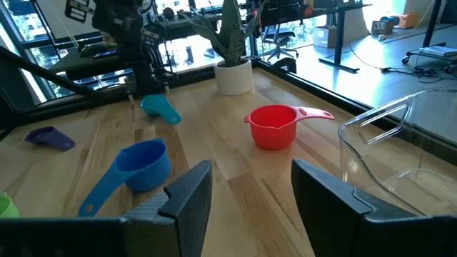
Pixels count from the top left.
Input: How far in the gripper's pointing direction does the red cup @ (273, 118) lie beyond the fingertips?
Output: roughly 28.7 cm
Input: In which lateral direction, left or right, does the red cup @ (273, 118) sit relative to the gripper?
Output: right
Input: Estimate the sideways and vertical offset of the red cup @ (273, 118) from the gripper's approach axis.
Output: right by 6.1 cm, down by 6.9 cm
